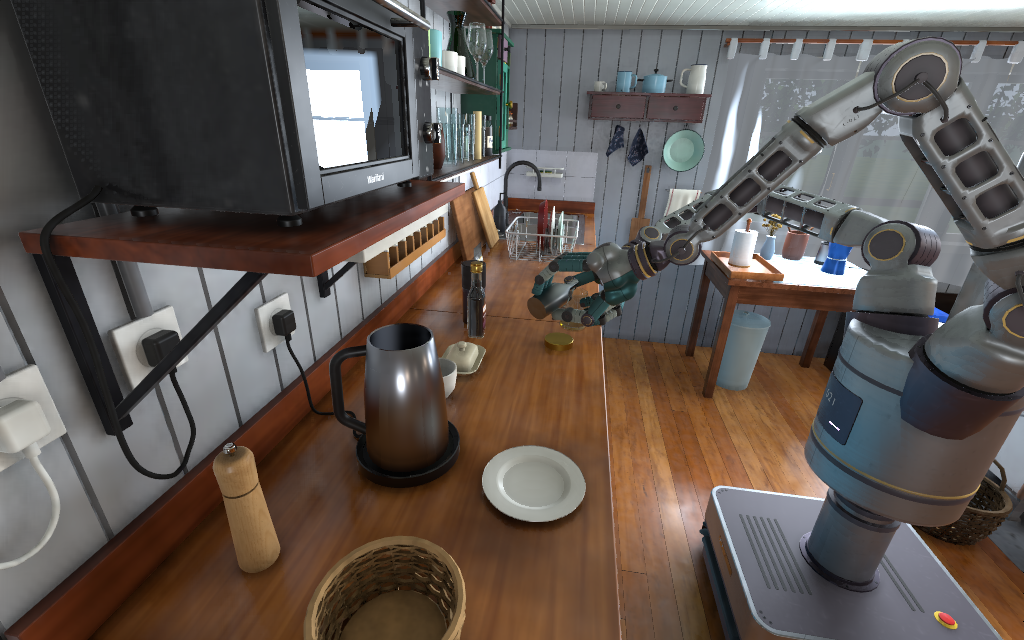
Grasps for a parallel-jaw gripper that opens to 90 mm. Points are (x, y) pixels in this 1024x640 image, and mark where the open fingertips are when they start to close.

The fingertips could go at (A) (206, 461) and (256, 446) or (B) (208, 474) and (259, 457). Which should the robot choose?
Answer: B

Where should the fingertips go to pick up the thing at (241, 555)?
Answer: [[204, 479], [263, 458]]

